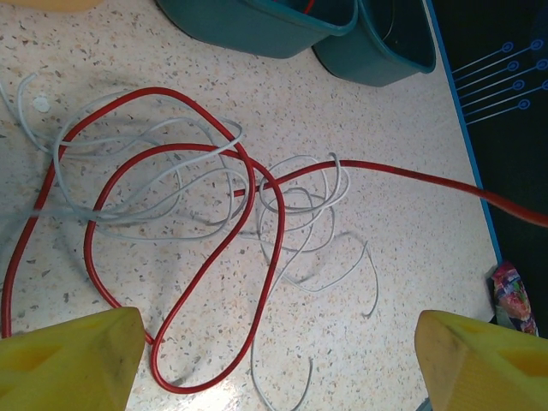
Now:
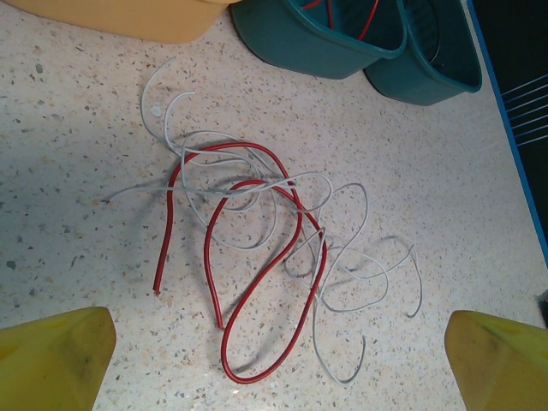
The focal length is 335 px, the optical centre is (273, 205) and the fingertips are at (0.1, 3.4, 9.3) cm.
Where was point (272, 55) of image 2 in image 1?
[201, 29]
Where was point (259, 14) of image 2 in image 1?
out of view
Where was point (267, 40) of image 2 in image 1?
[193, 11]
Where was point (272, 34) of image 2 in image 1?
[197, 3]
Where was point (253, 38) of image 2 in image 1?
[175, 7]
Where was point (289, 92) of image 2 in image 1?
[225, 74]
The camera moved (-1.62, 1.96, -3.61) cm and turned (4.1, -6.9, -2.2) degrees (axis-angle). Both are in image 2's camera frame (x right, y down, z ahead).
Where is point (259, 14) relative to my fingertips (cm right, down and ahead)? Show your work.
Match in image 1: out of view, so can't triangulate
Estimated depth ≈ 23.7 cm
Right of the camera = (x − centre x) × depth / focal length = (259 − 273) × 23.7 / 335 = -1.0 cm
Down from the camera = (y − centre y) × depth / focal length = (14 − 205) × 23.7 / 335 = -13.5 cm
From the fingertips = (right, down, depth) − fingertips = (-1.0, -13.5, 23.7) − (0.1, 3.4, 9.3) = (-1.1, -16.9, 14.4) cm
Between the fingers? no
